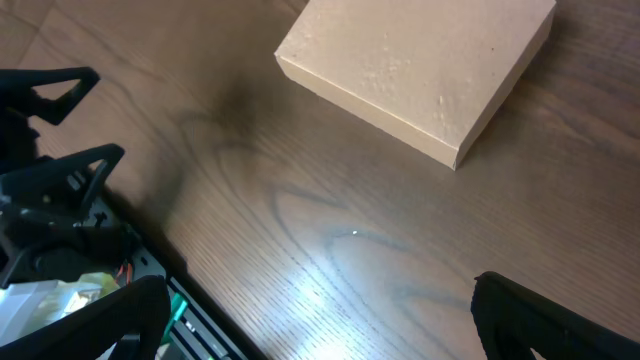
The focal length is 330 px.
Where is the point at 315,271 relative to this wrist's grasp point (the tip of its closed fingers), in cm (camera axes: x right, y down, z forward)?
(-0.1, 7.4, 28.5)

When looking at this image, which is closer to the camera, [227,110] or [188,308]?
[188,308]

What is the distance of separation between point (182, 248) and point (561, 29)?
0.523m

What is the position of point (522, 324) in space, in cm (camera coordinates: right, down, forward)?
(4.6, 3.3, 7.2)

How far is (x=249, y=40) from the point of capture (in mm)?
475

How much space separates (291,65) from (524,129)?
0.792ft

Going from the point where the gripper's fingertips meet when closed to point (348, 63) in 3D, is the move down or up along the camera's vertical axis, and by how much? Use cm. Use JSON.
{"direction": "up", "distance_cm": 13.8}

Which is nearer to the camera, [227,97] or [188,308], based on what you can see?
[188,308]

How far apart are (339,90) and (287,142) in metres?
0.142

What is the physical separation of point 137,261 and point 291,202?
0.239 metres

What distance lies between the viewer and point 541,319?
0.222 feet

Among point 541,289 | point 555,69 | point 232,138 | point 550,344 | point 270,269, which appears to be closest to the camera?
point 550,344

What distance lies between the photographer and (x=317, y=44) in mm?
305

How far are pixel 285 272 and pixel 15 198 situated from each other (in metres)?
0.262

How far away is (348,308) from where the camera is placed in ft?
1.177

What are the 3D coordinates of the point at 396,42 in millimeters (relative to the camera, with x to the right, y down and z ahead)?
(68, -117, 277)

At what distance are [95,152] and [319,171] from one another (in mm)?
230

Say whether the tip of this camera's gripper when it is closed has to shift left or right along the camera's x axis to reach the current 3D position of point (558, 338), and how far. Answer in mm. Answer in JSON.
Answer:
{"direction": "right", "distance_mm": 47}

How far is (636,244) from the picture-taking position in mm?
278

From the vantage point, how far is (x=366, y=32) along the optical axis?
0.289 metres

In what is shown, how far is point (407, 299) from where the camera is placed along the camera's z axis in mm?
338

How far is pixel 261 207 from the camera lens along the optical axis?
42.1 centimetres

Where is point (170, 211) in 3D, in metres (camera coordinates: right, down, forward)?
(-0.216, 0.049, 0.477)

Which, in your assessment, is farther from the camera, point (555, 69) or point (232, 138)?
point (232, 138)

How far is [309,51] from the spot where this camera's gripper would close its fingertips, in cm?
26.2

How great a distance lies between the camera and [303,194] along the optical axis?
0.402 meters

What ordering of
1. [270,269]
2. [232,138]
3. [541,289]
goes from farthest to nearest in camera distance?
[232,138] → [270,269] → [541,289]
